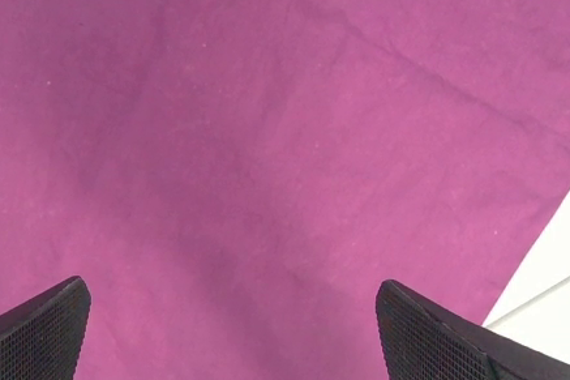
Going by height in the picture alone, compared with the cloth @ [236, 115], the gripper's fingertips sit lower.
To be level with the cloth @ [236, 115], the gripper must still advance 6in.
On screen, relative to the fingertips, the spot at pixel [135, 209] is higher.
